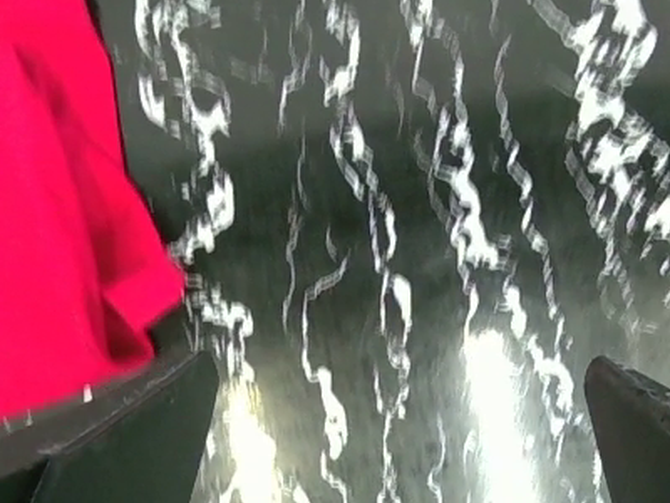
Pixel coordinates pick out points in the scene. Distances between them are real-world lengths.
pixel (325, 41) distance from pixel (226, 302)	17 centimeters
depth at pixel (426, 364)	40 centimeters
viewer distance to pixel (563, 31)	42 centimeters
pixel (325, 41) range from camera	42 centimeters
measured depth of pixel (226, 302)	41 centimeters
range to pixel (377, 466)	40 centimeters
pixel (443, 170) range from camera	41 centimeters
